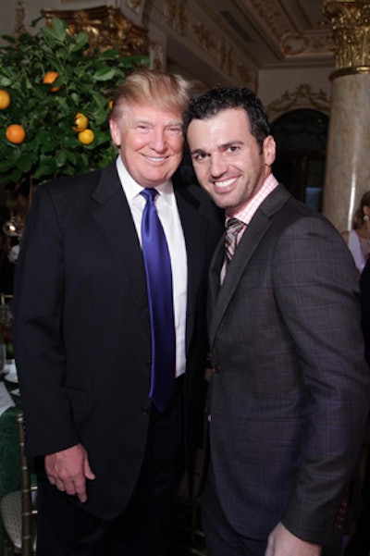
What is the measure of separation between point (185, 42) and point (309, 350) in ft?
20.9

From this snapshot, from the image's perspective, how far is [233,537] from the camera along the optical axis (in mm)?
1337

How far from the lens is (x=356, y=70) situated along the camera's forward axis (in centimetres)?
482

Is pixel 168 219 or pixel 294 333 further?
pixel 168 219

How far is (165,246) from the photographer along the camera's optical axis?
4.94 feet

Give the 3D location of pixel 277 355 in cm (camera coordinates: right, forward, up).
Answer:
(20, 116, -17)

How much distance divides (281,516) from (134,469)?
1.39ft

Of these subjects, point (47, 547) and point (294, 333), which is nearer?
point (294, 333)

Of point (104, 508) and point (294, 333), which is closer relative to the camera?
point (294, 333)

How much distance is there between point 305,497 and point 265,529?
0.25m

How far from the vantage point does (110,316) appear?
1.39 meters

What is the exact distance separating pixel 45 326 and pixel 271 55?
9.24 meters

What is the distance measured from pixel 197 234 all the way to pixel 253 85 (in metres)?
9.17

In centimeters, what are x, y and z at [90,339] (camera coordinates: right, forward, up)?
(-25, 140, -16)

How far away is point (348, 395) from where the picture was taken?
1052mm

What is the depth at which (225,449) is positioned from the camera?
4.22 feet

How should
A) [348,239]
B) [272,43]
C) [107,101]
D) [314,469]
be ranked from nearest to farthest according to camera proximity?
1. [314,469]
2. [107,101]
3. [348,239]
4. [272,43]

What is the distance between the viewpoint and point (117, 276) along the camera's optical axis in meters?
1.39

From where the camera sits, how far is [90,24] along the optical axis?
14.2ft

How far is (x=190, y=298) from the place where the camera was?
151 cm

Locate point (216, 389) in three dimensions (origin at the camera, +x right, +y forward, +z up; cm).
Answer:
(8, 131, -28)

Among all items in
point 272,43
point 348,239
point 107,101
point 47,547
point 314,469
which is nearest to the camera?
point 314,469

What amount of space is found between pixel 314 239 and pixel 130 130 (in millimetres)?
666
